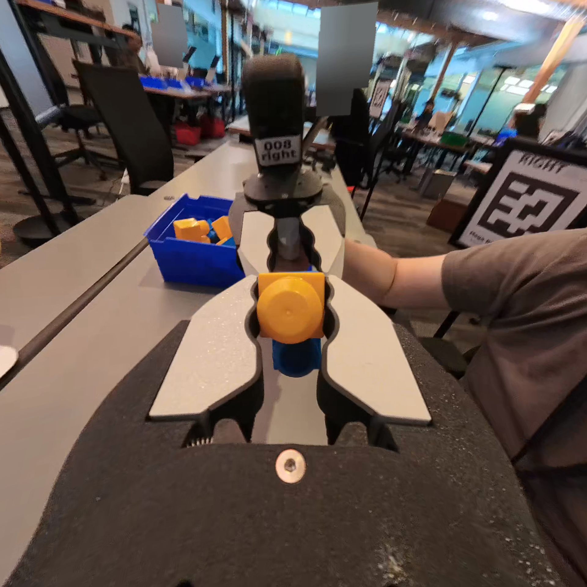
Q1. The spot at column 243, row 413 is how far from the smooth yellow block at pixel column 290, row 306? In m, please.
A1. 0.04 m

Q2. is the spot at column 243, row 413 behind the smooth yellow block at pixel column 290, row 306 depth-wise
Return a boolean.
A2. false

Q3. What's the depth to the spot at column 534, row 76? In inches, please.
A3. 181 in

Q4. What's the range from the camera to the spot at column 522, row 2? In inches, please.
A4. 152 in

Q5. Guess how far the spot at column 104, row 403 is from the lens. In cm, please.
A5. 6 cm

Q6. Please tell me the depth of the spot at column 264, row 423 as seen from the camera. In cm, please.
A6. 31 cm

